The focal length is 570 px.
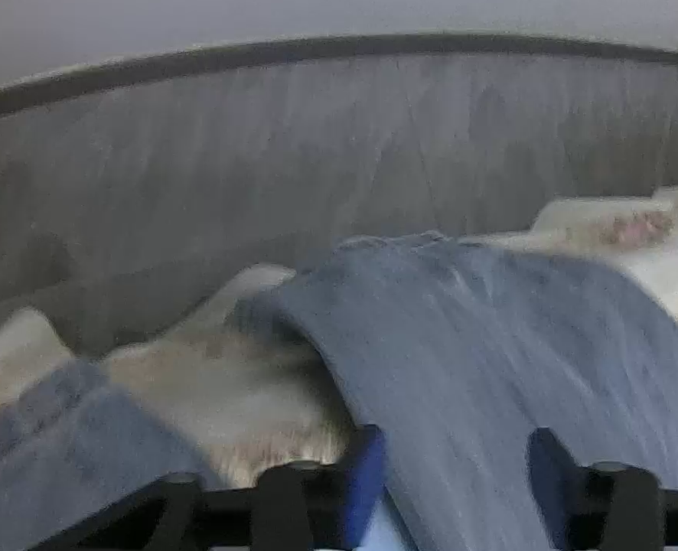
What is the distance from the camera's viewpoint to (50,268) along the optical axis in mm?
670

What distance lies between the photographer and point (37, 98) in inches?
26.13

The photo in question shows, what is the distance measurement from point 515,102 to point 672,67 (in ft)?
1.83

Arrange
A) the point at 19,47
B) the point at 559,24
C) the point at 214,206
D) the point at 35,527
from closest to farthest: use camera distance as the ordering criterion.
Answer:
the point at 35,527 → the point at 19,47 → the point at 214,206 → the point at 559,24

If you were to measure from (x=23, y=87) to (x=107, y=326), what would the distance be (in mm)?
333

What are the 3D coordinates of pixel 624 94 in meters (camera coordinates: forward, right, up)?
(1.069, 0.596, 0.403)

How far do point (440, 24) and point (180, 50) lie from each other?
15.77 inches

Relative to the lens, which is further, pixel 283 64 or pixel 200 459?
pixel 283 64

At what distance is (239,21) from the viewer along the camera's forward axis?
68.4 centimetres

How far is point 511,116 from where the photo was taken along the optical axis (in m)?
0.95

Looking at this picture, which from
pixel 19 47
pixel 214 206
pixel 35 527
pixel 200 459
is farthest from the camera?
pixel 214 206

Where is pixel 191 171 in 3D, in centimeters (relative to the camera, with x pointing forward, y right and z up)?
(74.7, -20.3, 13.9)

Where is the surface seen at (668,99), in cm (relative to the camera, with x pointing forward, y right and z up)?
(113.2, 75.4, 43.4)

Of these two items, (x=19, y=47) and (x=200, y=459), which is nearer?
(x=200, y=459)

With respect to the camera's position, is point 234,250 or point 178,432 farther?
point 234,250

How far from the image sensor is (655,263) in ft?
1.15

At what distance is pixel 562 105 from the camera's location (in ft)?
3.27

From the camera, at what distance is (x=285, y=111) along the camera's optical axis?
0.80 metres

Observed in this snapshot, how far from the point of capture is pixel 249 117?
78.0cm

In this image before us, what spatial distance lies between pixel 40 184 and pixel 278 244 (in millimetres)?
344

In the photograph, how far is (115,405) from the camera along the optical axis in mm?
221

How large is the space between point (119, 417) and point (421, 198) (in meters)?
0.71

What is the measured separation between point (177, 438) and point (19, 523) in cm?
7.6
